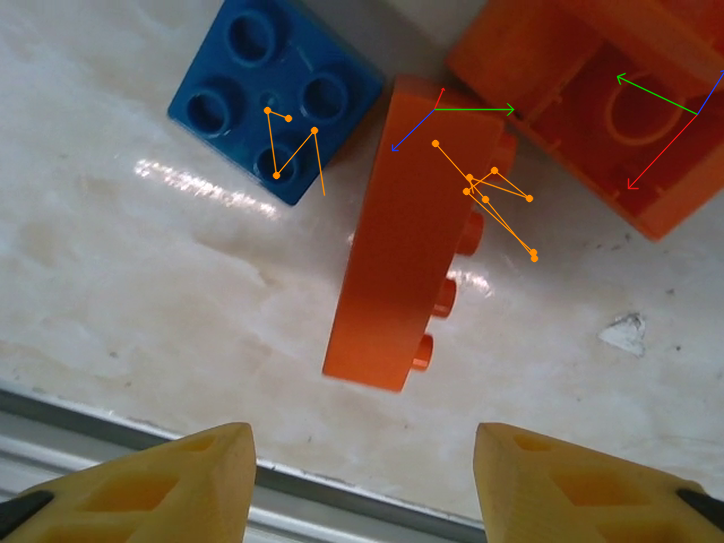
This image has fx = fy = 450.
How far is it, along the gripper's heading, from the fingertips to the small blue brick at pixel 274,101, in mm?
22
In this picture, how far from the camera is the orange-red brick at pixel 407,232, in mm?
83
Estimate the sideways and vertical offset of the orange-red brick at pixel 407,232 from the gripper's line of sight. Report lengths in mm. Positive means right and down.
(8, -44)
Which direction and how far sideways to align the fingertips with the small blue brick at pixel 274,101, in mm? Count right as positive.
-17
